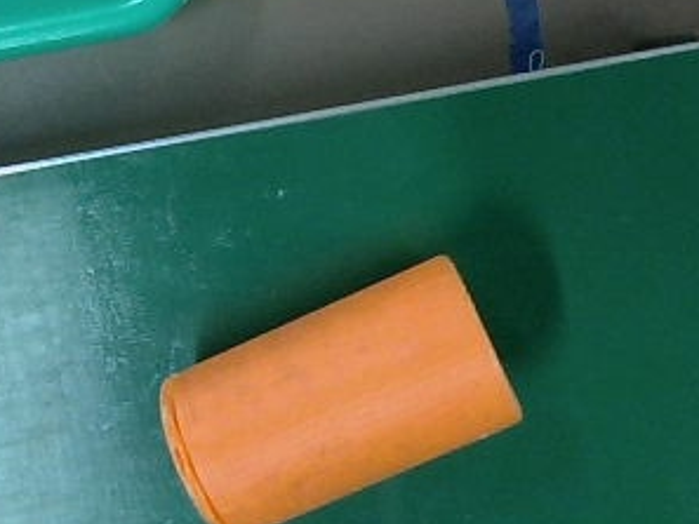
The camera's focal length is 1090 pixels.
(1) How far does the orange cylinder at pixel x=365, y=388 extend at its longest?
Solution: It comes to about 8.1 centimetres.
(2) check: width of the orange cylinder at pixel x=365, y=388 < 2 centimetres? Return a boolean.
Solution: false
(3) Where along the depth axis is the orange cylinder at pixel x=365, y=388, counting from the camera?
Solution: Maybe 26.6 centimetres.
